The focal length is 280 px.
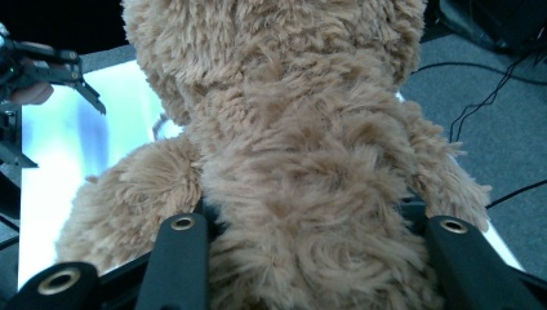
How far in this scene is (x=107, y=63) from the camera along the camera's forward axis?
1186mm

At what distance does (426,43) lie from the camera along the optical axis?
1399 millimetres

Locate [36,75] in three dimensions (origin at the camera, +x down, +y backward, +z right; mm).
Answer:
(-86, -297, -252)

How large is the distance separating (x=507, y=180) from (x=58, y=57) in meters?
1.431

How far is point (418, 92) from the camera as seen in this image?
4.203 feet

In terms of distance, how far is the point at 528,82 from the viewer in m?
1.286

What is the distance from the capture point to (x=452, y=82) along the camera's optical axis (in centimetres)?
130.0

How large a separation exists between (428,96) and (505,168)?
422 mm

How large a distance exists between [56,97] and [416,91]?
1328 mm

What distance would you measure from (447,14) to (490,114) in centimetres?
56.9

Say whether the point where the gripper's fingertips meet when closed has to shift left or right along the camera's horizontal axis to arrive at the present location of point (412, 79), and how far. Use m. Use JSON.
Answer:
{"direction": "right", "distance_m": 0.649}

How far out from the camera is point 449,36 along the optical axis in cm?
141.1

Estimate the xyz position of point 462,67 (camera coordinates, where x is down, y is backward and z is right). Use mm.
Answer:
(-422, -1333, 911)

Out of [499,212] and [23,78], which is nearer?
[23,78]

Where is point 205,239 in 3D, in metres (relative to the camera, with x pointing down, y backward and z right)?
(0.020, -0.065, -0.016)

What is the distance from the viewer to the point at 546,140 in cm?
116.7

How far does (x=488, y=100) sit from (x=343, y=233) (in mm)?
1545

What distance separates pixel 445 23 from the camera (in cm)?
141.1

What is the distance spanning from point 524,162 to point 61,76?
1.508 meters

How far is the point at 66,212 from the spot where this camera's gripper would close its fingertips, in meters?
0.409

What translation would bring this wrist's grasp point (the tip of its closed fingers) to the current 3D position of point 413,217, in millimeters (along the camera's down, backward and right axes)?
(8, 38, 28)

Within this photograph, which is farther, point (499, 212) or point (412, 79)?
point (412, 79)

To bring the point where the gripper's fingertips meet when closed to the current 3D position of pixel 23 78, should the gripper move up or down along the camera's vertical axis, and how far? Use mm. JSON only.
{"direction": "up", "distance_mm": 90}

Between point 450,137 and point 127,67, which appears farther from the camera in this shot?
point 450,137

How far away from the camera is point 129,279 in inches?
2.56

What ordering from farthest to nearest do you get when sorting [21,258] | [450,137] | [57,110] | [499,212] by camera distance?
1. [450,137]
2. [499,212]
3. [57,110]
4. [21,258]

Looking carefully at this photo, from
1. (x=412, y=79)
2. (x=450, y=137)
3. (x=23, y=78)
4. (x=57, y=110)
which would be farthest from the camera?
(x=412, y=79)
